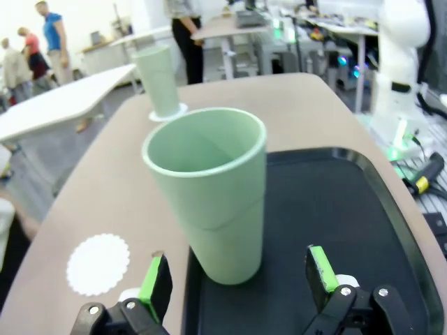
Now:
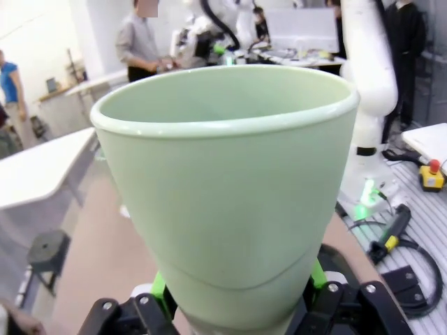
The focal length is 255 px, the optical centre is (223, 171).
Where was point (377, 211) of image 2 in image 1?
[409, 156]
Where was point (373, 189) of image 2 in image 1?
[406, 132]
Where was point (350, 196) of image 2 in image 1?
[383, 137]
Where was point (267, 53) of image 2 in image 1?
[314, 19]
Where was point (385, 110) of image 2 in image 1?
[419, 40]
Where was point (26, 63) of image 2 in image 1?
[70, 17]
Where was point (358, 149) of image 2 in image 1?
[393, 84]
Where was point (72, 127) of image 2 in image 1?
hidden
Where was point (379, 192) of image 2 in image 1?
[413, 138]
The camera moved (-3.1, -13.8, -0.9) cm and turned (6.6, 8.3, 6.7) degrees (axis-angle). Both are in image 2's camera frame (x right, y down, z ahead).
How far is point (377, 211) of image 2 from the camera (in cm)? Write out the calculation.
Match in image 1: (409, 156)
Lens distortion: too large to triangulate
Estimated depth ≈ 63.2 cm
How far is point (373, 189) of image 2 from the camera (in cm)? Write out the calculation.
Match in image 1: (406, 132)
Lens distortion: too large to triangulate
Estimated depth ≈ 62.9 cm
